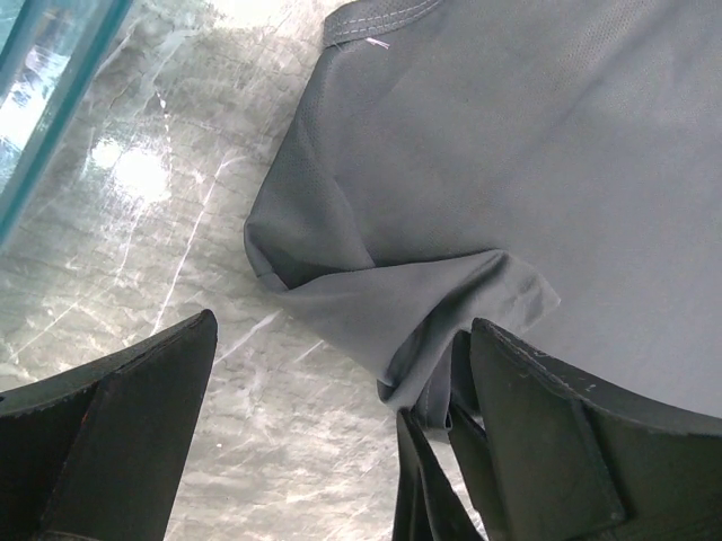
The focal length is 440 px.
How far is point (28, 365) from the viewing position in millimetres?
202

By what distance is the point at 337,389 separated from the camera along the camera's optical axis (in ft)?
0.829

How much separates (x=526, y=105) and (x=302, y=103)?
0.105 metres

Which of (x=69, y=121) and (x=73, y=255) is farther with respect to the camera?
(x=73, y=255)

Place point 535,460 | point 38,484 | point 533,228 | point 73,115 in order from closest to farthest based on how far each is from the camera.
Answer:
point 38,484 < point 535,460 < point 73,115 < point 533,228

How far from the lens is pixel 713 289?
296mm

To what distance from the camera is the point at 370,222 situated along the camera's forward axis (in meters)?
0.213

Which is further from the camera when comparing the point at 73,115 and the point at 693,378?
the point at 693,378

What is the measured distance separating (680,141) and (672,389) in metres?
0.199

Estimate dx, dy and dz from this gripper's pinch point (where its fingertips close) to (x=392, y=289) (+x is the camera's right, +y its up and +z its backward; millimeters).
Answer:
(21, 10, -57)

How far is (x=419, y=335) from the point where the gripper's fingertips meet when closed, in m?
0.084

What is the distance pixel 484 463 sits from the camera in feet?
0.701

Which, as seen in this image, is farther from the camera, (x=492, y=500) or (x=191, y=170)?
(x=492, y=500)

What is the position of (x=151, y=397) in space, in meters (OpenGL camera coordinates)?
(-0.050, -0.030, -0.105)

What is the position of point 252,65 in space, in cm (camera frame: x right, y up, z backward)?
(-4.2, 8.1, -17.2)

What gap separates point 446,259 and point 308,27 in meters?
0.126

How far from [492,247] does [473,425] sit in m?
0.094

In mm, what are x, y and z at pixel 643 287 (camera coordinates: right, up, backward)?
(181, -9, -279)

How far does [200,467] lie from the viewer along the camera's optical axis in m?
0.253

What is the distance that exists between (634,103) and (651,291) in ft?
0.412

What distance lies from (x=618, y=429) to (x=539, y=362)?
3.9 centimetres

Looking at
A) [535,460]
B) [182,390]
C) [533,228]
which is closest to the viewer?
[535,460]

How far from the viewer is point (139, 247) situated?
0.627ft

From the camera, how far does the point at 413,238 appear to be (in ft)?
0.731

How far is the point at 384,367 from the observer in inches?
8.87

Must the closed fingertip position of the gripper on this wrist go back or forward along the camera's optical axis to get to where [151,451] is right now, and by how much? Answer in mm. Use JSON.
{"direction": "back", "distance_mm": 45}

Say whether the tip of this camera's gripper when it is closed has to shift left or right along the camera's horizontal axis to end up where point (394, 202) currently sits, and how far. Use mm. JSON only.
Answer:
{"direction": "right", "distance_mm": 23}
